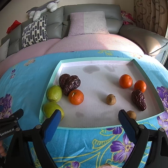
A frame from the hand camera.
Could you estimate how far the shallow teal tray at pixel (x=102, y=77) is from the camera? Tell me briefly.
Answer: The depth is 9.5 in.
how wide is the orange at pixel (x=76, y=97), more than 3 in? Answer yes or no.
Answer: No
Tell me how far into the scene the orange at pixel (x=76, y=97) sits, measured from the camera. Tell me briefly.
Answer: About 6.5 in from the camera.
